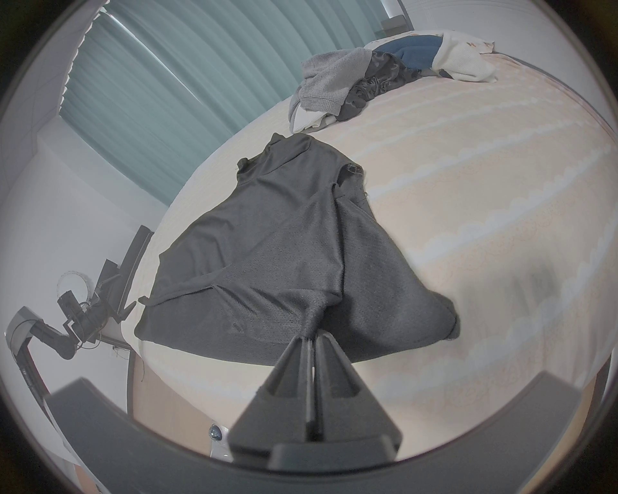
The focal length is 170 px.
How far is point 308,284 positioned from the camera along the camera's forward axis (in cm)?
13.2

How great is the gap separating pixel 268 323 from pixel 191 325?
0.510 ft

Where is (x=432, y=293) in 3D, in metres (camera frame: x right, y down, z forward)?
(0.078, 0.029, 0.088)

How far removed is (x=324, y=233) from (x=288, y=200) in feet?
0.317

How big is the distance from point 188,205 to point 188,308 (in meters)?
0.553

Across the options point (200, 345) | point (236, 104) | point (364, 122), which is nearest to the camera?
point (200, 345)

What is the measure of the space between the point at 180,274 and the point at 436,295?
0.409 meters

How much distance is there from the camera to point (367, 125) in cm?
22.6

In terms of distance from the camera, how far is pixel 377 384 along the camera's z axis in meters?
0.079

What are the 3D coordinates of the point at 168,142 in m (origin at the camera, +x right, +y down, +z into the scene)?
(-1.472, -1.105, 1.244)

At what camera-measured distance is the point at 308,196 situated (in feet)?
0.636

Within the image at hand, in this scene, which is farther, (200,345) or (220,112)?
(220,112)

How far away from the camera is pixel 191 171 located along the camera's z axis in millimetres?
1613

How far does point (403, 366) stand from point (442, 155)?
19.5cm

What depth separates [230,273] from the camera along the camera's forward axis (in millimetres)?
180

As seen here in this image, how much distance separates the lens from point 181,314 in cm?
22.3

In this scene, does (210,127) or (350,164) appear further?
(210,127)

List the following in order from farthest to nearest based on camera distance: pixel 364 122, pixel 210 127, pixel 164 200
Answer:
pixel 164 200
pixel 210 127
pixel 364 122

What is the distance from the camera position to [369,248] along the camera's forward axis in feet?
0.394

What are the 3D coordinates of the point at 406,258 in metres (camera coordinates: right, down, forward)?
(0.072, 0.008, 0.112)

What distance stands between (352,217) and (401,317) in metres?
0.084

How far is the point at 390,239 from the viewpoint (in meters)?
0.115
